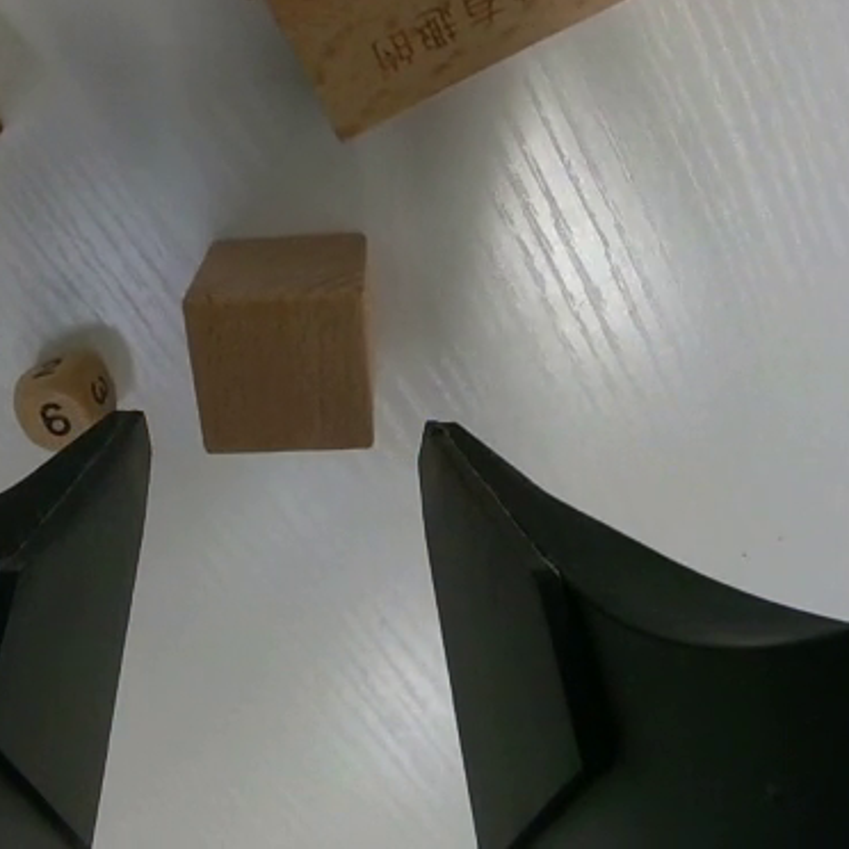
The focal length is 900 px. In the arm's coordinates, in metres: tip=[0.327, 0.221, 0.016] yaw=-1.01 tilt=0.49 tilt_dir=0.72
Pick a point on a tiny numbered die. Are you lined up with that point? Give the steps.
Tiny numbered die: at (65, 393)
Going straight down, the gripper lands at: (278, 426)
Error right in the image ≈ -0.043 m
Error up in the image ≈ -0.003 m
Image right, in the arm's axes = (cos(yaw), sin(yaw)) = (cos(-1.01), sin(-1.01)) = (0.532, -0.847)
Image up, in the arm's axes = (-sin(yaw), cos(yaw)) = (0.847, 0.532)
Move = error right × image right + error up × image up = -0.043 × (0.532, -0.847) + (-0.003) × (0.847, 0.532) = (-0.025, 0.035) m
New position = tip + move = (0.327, 0.221) + (-0.025, 0.035) = (0.302, 0.256) m
Length of the move = √((-0.025)² + 0.035²) = 0.043 m
Lined up (within 0.02 m)? 0.043 ≥ 0.02, so no
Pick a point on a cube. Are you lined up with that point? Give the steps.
Cube: at (279, 302)
Going straight down, the gripper lands at: (278, 426)
Error right in the image ≈ 0.000 m
Error up in the image ≈ 0.023 m
Image right, in the arm's axes = (cos(yaw), sin(yaw)) = (cos(-1.01), sin(-1.01)) = (0.532, -0.847)
Image up, in the arm's axes = (-sin(yaw), cos(yaw)) = (0.847, 0.532)
Move = error right × image right + error up × image up = 0.000 × (0.532, -0.847) + 0.023 × (0.847, 0.532) = (0.019, 0.012) m
New position = tip + move = (0.327, 0.221) + (0.019, 0.012) = (0.346, 0.233) m
Length of the move = √(0.019² + 0.012²) = 0.022 m
Lined up (within 0.02 m)? 0.022 ≥ 0.02, so no
